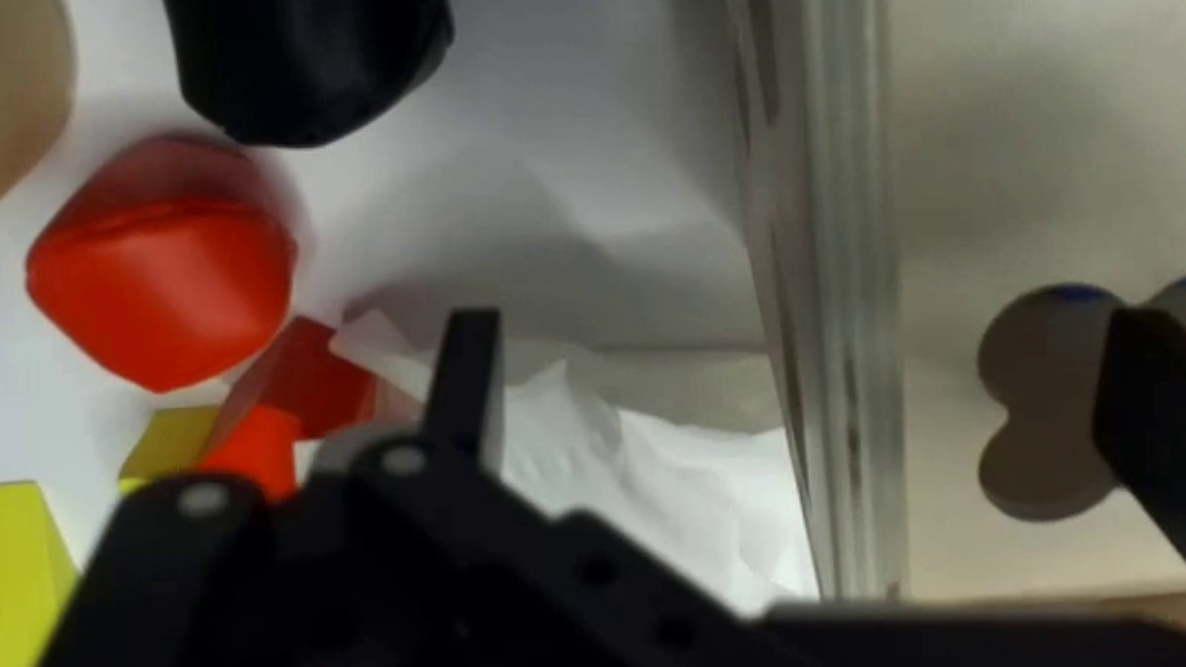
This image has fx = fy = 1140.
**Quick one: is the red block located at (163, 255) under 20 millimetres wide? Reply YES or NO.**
NO

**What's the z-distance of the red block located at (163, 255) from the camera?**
0.239 metres

